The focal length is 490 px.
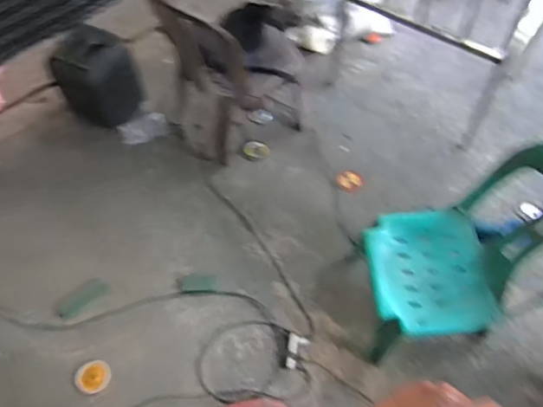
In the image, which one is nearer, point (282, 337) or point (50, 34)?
point (282, 337)

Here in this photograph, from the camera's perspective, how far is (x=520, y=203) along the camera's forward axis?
1.939 meters

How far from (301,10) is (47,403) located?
1938mm

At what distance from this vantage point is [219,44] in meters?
1.527

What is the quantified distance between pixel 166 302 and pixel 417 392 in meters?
1.447

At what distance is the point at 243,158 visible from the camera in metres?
1.999

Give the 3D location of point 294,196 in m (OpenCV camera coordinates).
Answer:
(0.093, -0.030, 1.978)

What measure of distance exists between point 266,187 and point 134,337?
74.6 centimetres

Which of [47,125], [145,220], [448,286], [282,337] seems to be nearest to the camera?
[448,286]

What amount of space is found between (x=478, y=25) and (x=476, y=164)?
2.156 ft

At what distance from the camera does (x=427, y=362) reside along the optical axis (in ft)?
5.398

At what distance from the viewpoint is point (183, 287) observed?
178.3 cm

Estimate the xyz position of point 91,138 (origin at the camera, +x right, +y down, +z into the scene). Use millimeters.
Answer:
(-752, -273, 2043)

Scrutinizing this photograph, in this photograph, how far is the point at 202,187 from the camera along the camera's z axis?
1.929 meters

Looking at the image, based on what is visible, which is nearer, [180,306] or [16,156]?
[180,306]

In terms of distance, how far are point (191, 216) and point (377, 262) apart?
74.9 cm

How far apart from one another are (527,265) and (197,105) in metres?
1.365

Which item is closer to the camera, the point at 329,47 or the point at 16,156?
the point at 16,156

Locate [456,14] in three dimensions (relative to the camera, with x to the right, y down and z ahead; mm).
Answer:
(635, -649, 1698)

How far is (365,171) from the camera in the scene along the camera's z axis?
6.631 feet

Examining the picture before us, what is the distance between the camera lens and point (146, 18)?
2.135 metres

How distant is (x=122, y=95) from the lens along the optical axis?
80.00 inches

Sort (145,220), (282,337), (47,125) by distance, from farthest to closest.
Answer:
(47,125) > (145,220) > (282,337)
